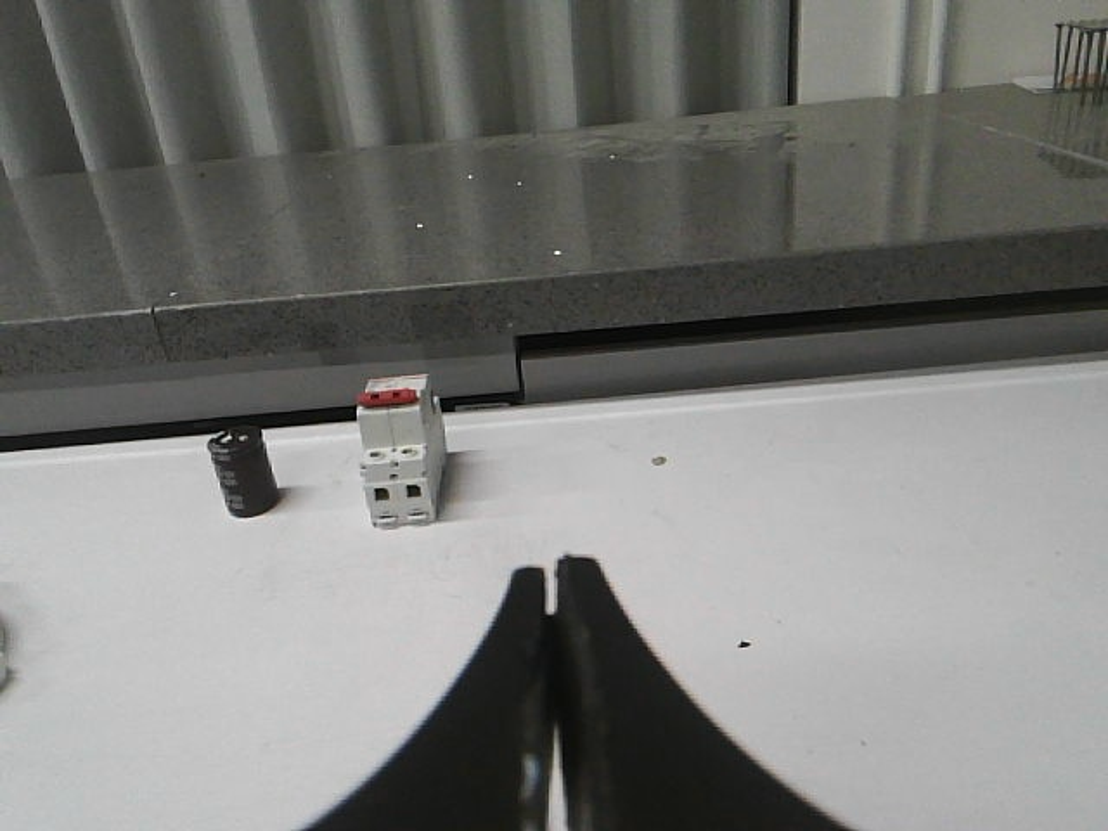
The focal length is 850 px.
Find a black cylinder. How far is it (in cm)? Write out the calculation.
Position in the image: (239, 459)
Edge pixels: (231, 427), (255, 514)
Size in pixels = √((255 - 231)² + (514 - 427)²) = 90 px
True size ≈ 5.2 cm
Depth = focal length × true size / size in pixels = 850 × 5.2 / 90 = 49.1 cm
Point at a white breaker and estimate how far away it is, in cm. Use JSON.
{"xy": [402, 428], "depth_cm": 46.6}
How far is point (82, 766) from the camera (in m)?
0.345
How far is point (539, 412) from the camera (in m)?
0.586
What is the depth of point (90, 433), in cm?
61.2
